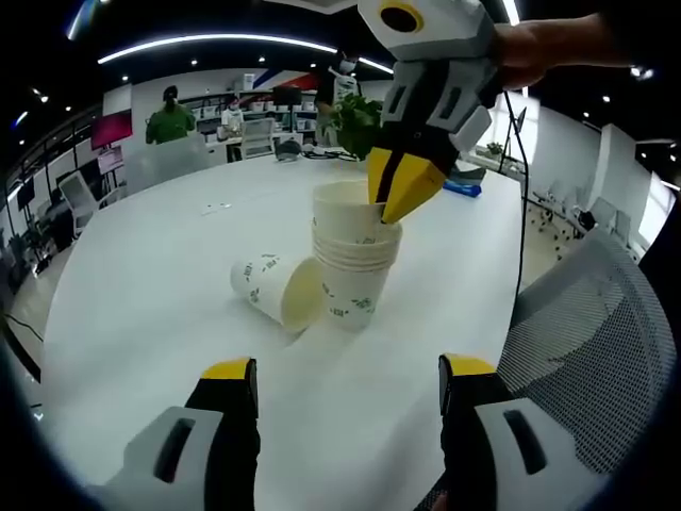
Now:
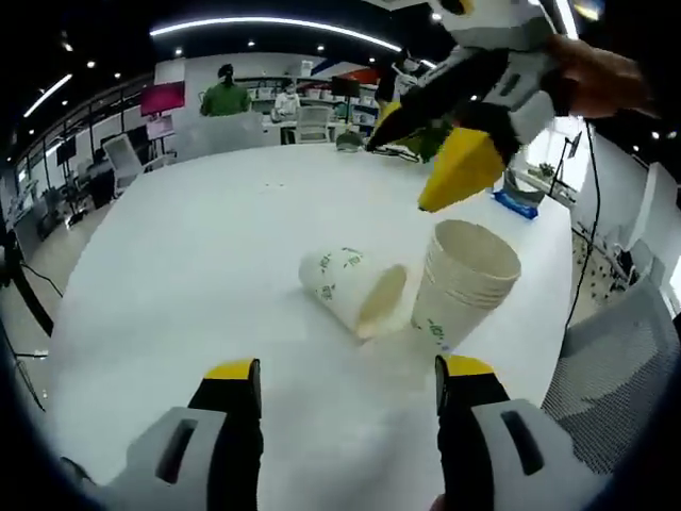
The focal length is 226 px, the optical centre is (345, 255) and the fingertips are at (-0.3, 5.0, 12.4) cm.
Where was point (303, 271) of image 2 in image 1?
[234, 281]
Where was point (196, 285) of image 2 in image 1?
[154, 309]
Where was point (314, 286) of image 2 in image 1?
[245, 293]
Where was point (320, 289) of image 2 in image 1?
[249, 294]
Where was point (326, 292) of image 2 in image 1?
[253, 296]
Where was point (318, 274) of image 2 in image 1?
[244, 282]
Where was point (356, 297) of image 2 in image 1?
[277, 295]
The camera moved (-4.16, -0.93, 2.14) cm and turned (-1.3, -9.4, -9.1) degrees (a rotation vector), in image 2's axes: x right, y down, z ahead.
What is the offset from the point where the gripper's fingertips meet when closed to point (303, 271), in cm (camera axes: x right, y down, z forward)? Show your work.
Match in image 1: (234, 281)
Lens distortion: too large to triangulate
Estimated depth ≈ 21.4 cm
Right of the camera = (x - centre x) · depth / focal length = (303 - 345) · 21.4 / 226 = -4.0 cm
Down from the camera = (y - centre y) · depth / focal length = (271 - 255) · 21.4 / 226 = 1.5 cm
From the fingertips = (right, down, depth) - fingertips = (-4.0, 1.5, 21.4) - (-0.3, 5.0, 12.4) = (-3.7, -3.5, 9.0) cm
Between the fingers? no
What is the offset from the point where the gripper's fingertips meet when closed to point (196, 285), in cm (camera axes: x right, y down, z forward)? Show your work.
Match in image 1: (154, 309)
Lens distortion: too large to triangulate
Estimated depth ≈ 22.1 cm
Right of the camera ≈ -17.6 cm
Down from the camera ≈ 3.6 cm
From the fingertips = (right, down, depth) - fingertips = (-17.6, 3.6, 22.1) - (-0.3, 5.0, 12.4) = (-17.3, -1.4, 9.7) cm
Between the fingers? no
